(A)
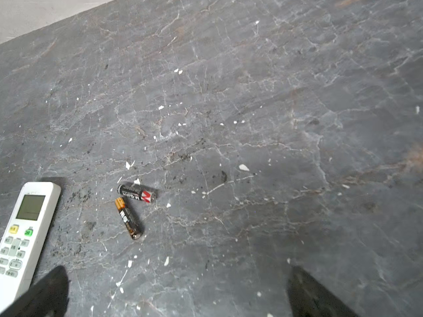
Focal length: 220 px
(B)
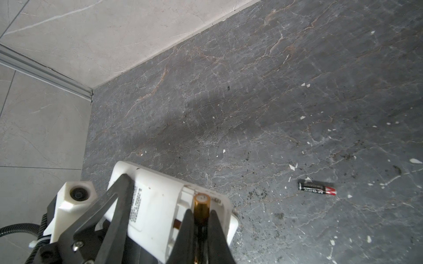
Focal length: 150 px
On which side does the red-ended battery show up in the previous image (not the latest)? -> left
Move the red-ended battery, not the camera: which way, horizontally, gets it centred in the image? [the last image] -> left
